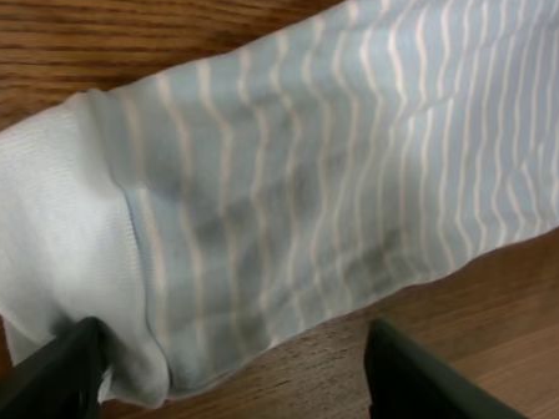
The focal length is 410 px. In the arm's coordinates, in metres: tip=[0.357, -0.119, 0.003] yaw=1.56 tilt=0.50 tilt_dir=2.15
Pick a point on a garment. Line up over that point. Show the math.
Garment: pixel (212, 205)
Going straight down, the gripper lands at: (210, 312)
Error right in the image ≈ 0.000 m
Error up in the image ≈ 0.029 m
Image right, in the arm's axes = (cos(yaw), sin(yaw)) = (cos(1.56), sin(1.56)) = (0.011, 1.000)
Image up, in the arm's axes = (-sin(yaw), cos(yaw)) = (-1.000, 0.011)
Move = error right * image right + error up * image up = 0.000 * (0.011, 1.000) + 0.029 * (-1.000, 0.011) = (-0.029, 0.000) m
Target = tip + move = (0.357, -0.119) + (-0.029, 0.000) = (0.328, -0.119) m
Distance to move = sqrt((-0.029)^2 + 0.000^2) = 0.029 m
Lined up before moving (within 0.02 m)? 0.029 >= 0.02, so no
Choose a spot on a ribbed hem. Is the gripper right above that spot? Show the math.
Ribbed hem: pixel (20, 212)
Going straight down, the gripper lands at: (210, 312)
Error right in the image ≈ -0.043 m
Error up in the image ≈ 0.032 m
Image right, in the arm's axes = (cos(yaw), sin(yaw)) = (cos(1.56), sin(1.56)) = (0.011, 1.000)
Image up, in the arm's axes = (-sin(yaw), cos(yaw)) = (-1.000, 0.011)
Move = error right * image right + error up * image up = -0.043 * (0.011, 1.000) + 0.032 * (-1.000, 0.011) = (-0.032, -0.043) m
Target = tip + move = (0.357, -0.119) + (-0.032, -0.043) = (0.325, -0.162) m
Distance to move = sqrt((-0.032)^2 + (-0.043)^2) = 0.054 m
Lined up (within 0.02 m)? 0.054 >= 0.02, so no
